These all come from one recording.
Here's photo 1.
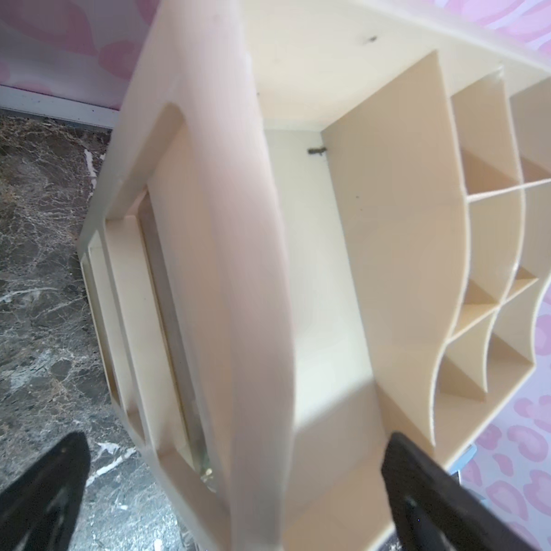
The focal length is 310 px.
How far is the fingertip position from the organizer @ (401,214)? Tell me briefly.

Approximately 97 mm.

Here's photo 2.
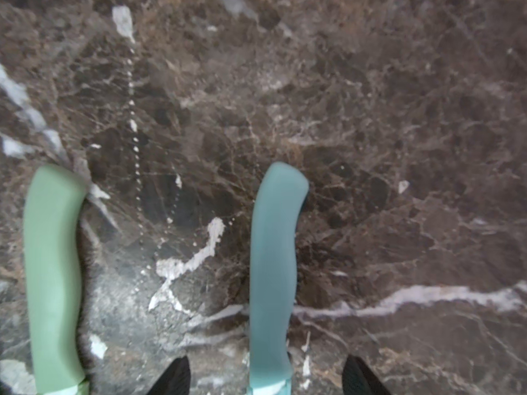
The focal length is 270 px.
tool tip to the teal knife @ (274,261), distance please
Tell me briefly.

Around 37 mm to the teal knife @ (274,261).

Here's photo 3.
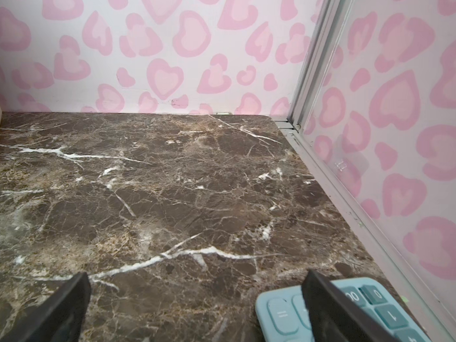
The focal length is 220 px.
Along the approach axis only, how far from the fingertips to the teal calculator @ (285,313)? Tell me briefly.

Around 43 mm forward.

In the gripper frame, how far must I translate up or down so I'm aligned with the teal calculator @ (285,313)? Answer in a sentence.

I'd say 91 mm down.

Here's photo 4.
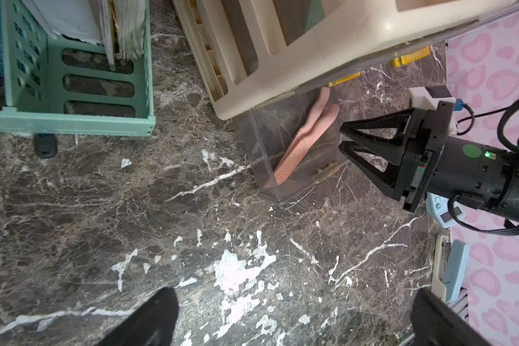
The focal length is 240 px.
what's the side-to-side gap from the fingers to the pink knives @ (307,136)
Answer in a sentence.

I'd say 22 mm to the right.

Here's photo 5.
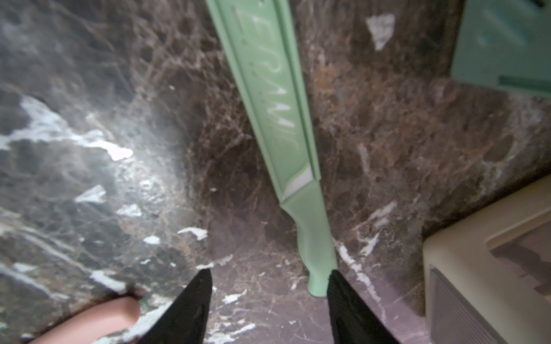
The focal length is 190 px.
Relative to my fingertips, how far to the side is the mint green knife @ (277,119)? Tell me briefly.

Roughly 3 mm to the right.

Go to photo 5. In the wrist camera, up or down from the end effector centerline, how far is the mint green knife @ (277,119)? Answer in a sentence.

Move 73 mm up.

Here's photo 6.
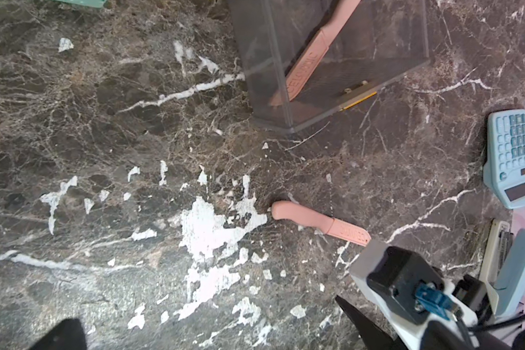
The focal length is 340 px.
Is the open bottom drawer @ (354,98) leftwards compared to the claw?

no

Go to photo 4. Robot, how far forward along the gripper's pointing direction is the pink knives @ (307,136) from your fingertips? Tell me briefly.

Around 287 mm to go.

